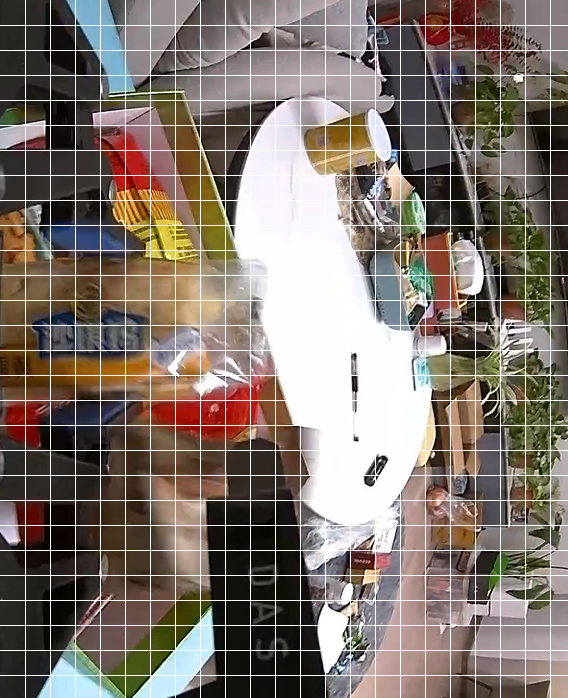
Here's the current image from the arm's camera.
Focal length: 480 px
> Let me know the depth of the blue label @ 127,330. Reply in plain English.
The camera depth at the blue label @ 127,330 is 12 cm.
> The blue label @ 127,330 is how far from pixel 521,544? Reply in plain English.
The distance separating pixel 521,544 and the blue label @ 127,330 is roughly 306 cm.
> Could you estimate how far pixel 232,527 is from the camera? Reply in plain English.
The distance from the camera to pixel 232,527 is 10 cm.
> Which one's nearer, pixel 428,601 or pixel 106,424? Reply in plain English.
Of pixel 428,601 and pixel 106,424, the one in front from the camera's view is pixel 106,424.
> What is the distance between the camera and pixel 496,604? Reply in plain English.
The depth of pixel 496,604 is 254 cm.
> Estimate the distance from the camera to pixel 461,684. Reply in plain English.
Seen from the camera, pixel 461,684 lies at a depth of 340 cm.
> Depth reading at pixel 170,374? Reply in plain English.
In this image, the depth of pixel 170,374 is roughly 13 cm.
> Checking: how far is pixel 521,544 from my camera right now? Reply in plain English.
Pixel 521,544 appears at a camera distance of 251 cm.
